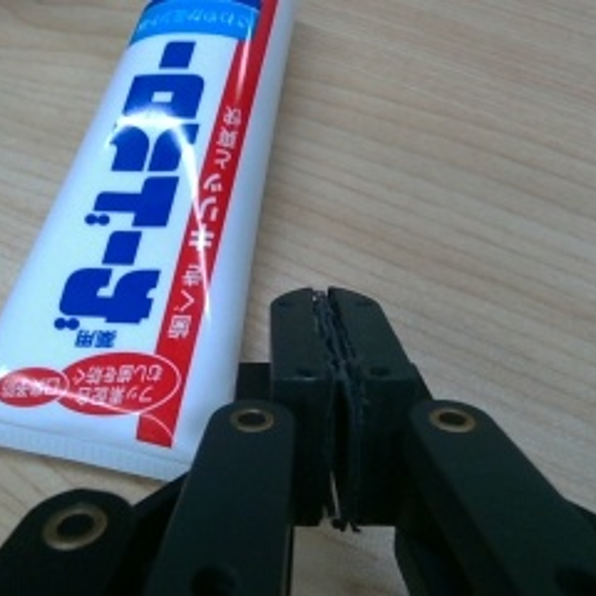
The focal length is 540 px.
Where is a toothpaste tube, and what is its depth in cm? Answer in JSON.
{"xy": [103, 378], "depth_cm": 11.0}
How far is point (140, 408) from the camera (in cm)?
10.8
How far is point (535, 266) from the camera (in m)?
0.136
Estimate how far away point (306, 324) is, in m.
0.092
